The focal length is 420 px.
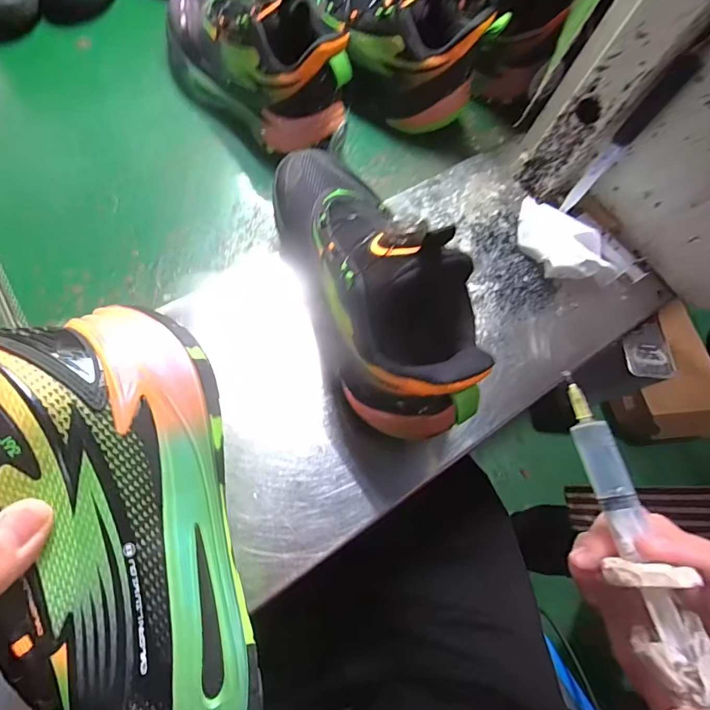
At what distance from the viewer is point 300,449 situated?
323mm

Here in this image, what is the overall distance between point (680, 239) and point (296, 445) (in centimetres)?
40.0

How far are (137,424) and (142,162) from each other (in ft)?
1.289

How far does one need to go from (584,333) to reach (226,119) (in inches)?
17.43

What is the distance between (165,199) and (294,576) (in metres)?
0.382

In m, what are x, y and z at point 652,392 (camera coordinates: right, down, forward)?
(0.792, 0.098, 1.256)

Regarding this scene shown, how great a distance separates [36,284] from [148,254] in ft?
0.342

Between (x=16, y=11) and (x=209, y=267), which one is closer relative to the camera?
(x=209, y=267)

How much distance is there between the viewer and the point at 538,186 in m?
0.457

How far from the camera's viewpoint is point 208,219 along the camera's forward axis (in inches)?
16.58

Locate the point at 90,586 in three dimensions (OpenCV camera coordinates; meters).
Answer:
(-0.106, 0.092, 0.158)

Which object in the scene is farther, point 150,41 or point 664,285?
point 150,41

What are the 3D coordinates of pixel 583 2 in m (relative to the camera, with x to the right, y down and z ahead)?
(0.196, -0.309, 0.385)

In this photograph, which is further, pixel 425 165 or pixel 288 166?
pixel 425 165

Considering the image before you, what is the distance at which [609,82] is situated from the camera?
35.9 centimetres

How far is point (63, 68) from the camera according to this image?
0.470m

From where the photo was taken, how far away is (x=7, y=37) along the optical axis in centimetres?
45.4

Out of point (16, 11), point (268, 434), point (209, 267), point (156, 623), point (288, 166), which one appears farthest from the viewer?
point (16, 11)

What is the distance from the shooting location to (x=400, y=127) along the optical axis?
0.503 meters

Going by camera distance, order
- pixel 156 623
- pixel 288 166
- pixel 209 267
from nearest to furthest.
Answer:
1. pixel 156 623
2. pixel 288 166
3. pixel 209 267

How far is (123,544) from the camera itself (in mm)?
165

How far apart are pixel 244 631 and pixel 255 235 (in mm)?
346

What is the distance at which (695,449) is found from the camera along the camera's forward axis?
1.249 meters
